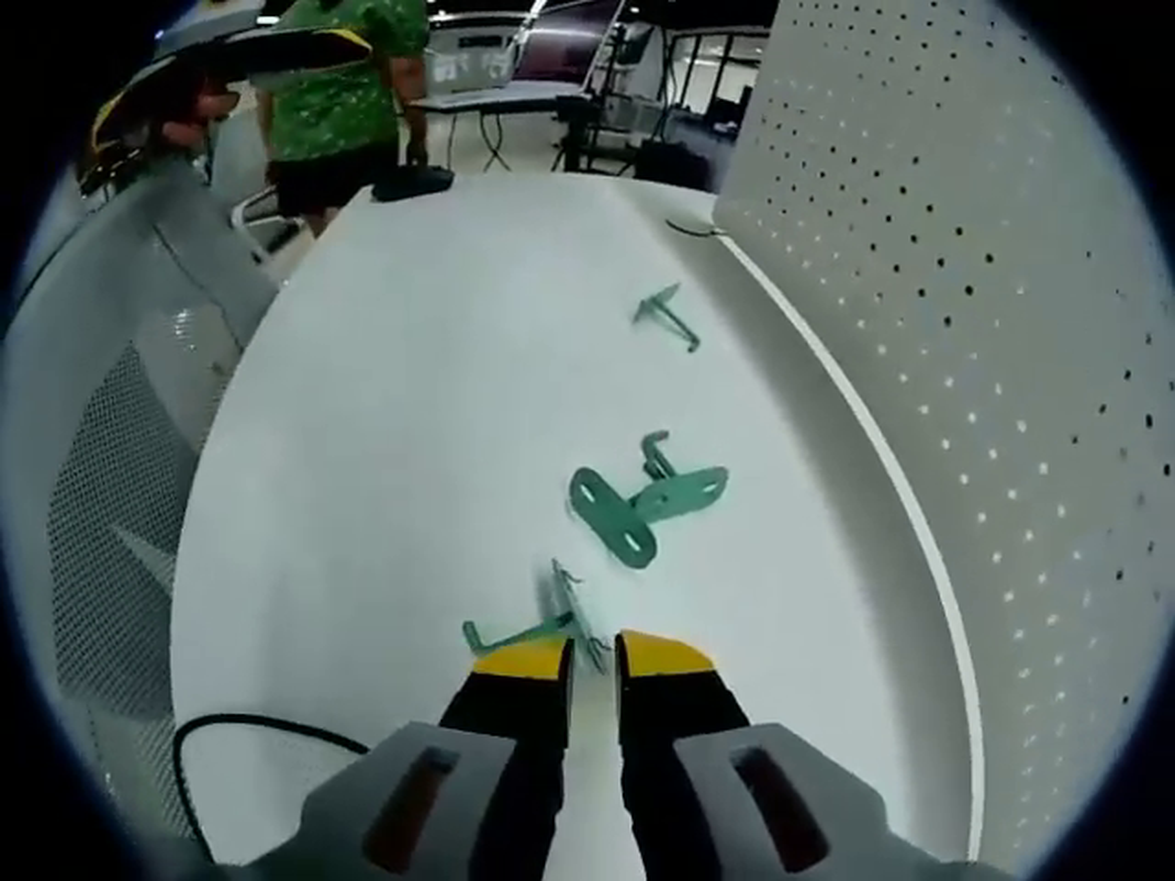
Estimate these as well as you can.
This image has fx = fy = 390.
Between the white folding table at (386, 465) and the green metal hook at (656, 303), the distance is 18.8 centimetres.
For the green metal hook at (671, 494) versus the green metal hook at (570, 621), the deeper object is the green metal hook at (671, 494).
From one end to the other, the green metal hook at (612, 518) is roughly 4.4 centimetres.
